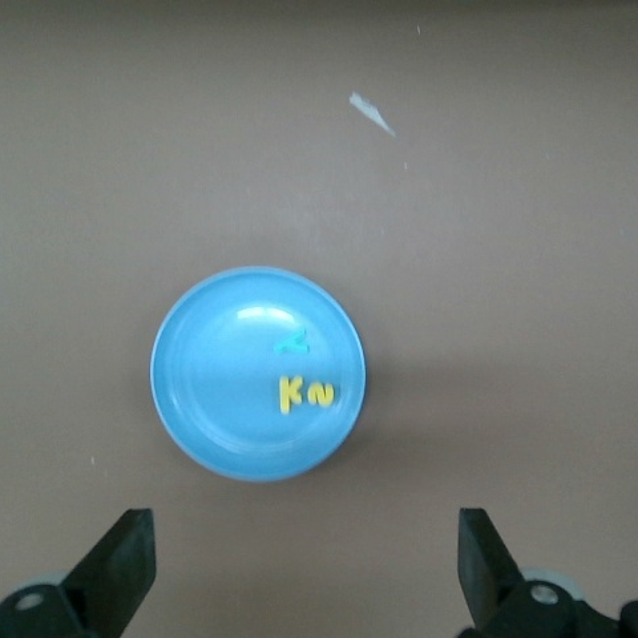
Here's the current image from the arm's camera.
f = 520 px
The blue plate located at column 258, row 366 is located 0.335m from the end effector's fingertips.
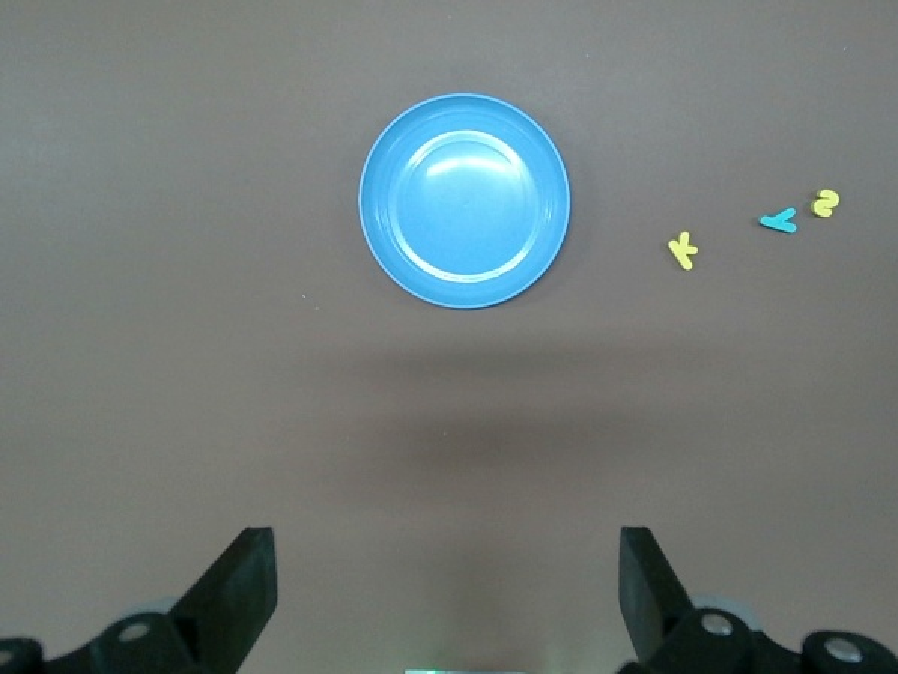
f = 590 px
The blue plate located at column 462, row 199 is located 0.434m from the end effector's fingertips.
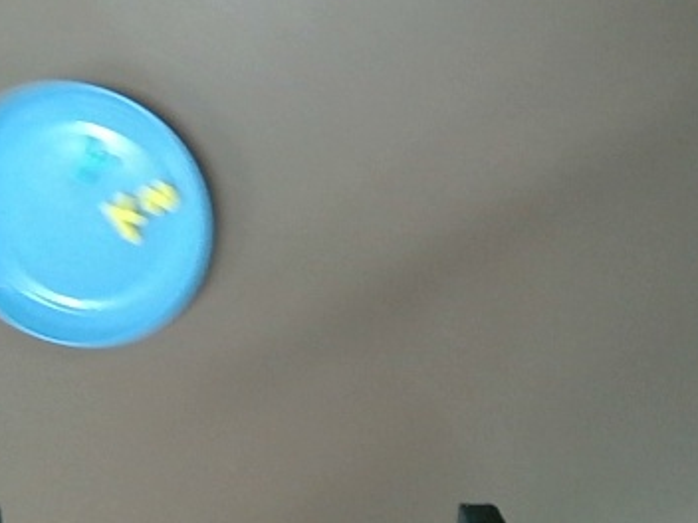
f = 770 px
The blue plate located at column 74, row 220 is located 0.443m from the end effector's fingertips.
